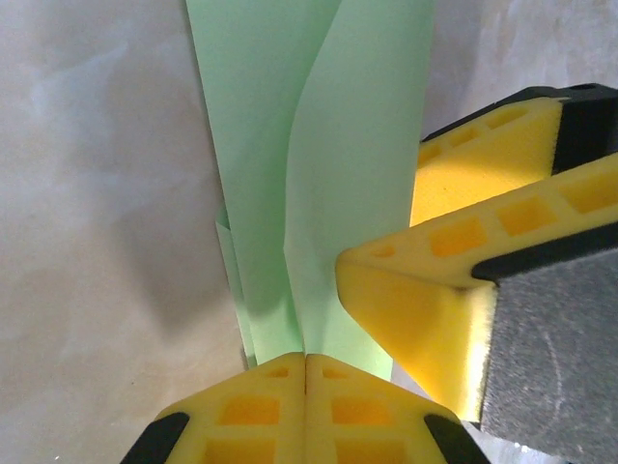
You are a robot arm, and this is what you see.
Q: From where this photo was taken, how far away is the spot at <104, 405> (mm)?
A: 78
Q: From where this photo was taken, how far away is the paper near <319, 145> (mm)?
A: 104
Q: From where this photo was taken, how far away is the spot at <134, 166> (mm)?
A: 79
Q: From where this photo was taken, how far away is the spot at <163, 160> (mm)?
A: 83
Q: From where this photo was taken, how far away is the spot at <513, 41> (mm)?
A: 180
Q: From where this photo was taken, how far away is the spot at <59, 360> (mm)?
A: 73
